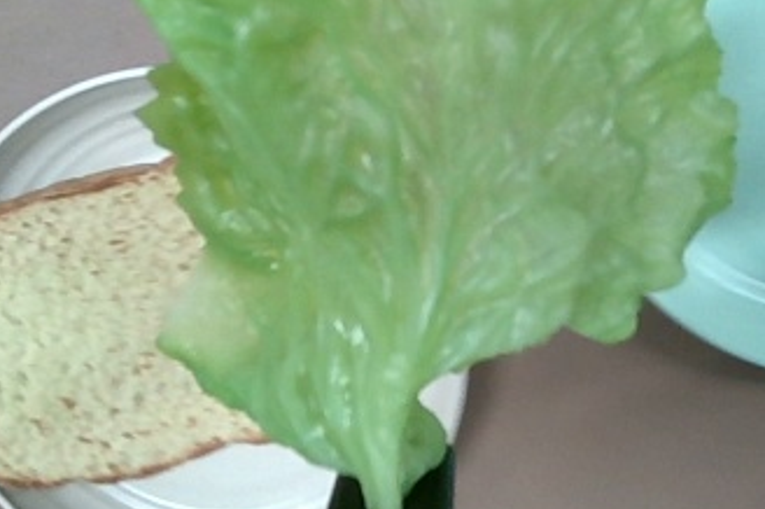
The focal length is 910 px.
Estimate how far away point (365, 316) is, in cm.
13.5
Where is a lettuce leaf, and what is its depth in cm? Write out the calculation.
Pixel: (439, 108)
Endpoints: (159, 140), (718, 76)
Apparent span = √((718 − 159)² + (140 − 76)²) = 563 px
True span ≈ 9.0 cm
Depth = focal length × true span ÷ apparent span = 910 × 9.0 ÷ 563 = 14.5 cm
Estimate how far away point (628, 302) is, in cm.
14.5
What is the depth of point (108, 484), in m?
0.350
